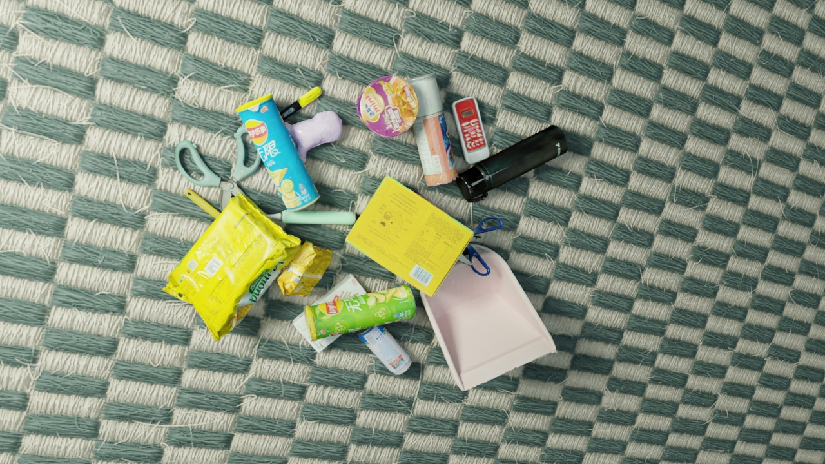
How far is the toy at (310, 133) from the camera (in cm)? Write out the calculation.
Edges: (295, 142), (341, 119)
Actual size across the view ≈ 9.9 cm
Size in pixels = √((341 - 295)² + (142 - 119)²) = 51 px
Focal length ≈ 590 px
Distance from the camera = focal length × actual size / size in pixels = 590 × 9.9 / 51 = 114.5 cm
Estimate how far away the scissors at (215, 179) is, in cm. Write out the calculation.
Edges: (179, 143), (240, 191)
Actual size across the view ≈ 14.4 cm
Size in pixels = √((240 - 179)² + (191 - 143)²) = 78 px
Distance from the camera = focal length × actual size / size in pixels = 590 × 14.4 / 78 = 108.9 cm
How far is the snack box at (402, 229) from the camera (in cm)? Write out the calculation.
Edges: (365, 206), (453, 265)
Actual size across the view ≈ 21.3 cm
Size in pixels = √((453 - 365)² + (265 - 206)²) = 106 px
Distance from the camera = focal length × actual size / size in pixels = 590 × 21.3 / 106 = 118.6 cm
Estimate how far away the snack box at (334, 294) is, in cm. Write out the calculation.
Edges: (304, 338), (364, 289)
Actual size across the view ≈ 16.2 cm
Size in pixels = √((364 - 304)² + (338 - 289)²) = 77 px
Distance from the camera = focal length × actual size / size in pixels = 590 × 16.2 / 77 = 124.1 cm
